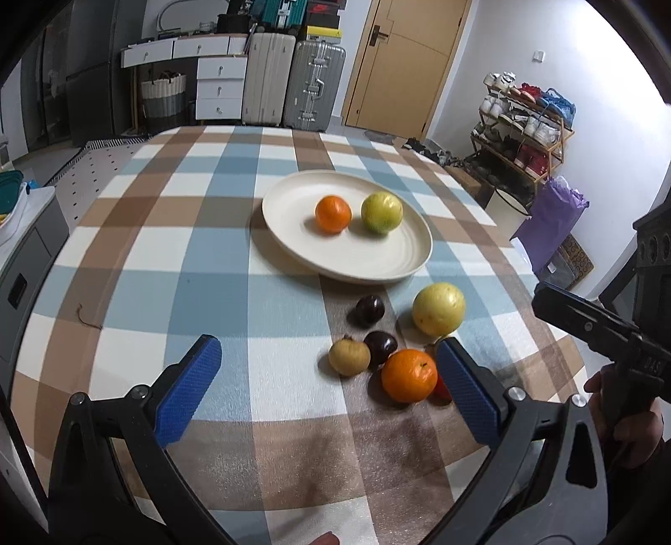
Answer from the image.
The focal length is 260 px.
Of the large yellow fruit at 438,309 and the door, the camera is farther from the door.
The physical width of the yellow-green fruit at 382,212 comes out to 0.058 m.
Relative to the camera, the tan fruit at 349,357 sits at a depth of 0.196 m.
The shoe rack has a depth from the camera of 1.222 m.
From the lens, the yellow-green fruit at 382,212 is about 0.328 m away.
